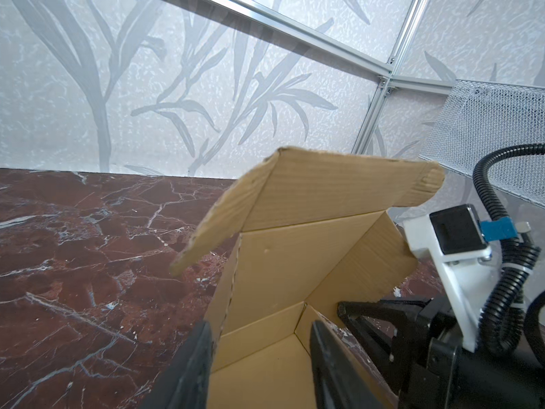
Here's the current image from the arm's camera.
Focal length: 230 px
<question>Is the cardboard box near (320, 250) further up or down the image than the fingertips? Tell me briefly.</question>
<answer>In the image, the cardboard box near (320, 250) appears further up.</answer>
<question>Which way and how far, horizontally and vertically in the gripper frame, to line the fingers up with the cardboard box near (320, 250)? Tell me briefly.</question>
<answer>Move 48 millimetres right and 29 millimetres down.</answer>
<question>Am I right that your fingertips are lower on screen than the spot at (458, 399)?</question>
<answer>No.</answer>
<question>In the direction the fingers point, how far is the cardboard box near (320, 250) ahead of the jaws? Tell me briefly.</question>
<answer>Approximately 88 millimetres.</answer>
